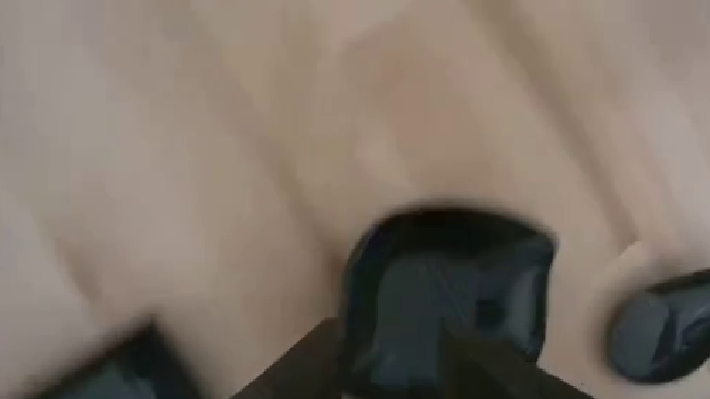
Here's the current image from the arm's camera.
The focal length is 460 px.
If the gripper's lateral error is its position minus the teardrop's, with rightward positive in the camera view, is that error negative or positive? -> negative
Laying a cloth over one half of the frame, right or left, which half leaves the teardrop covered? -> right
